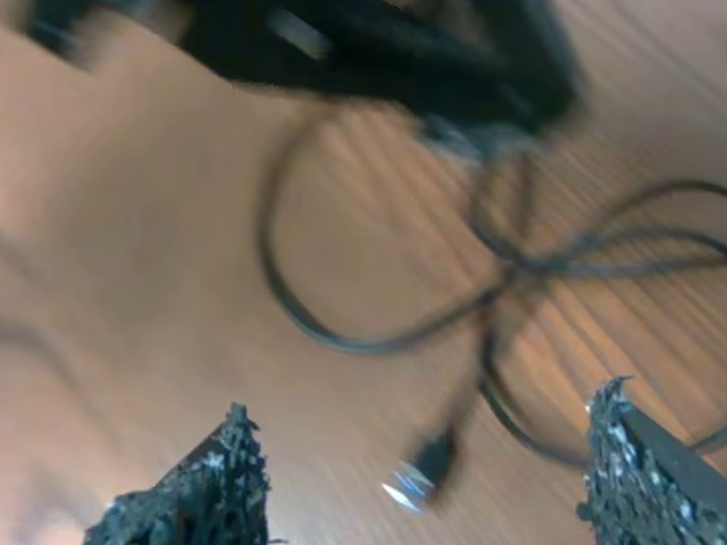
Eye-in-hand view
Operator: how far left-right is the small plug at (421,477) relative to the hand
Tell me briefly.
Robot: 0.5 cm right, roughly.
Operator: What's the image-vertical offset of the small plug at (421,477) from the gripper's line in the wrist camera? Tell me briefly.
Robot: 14.6 cm down in the tool frame.
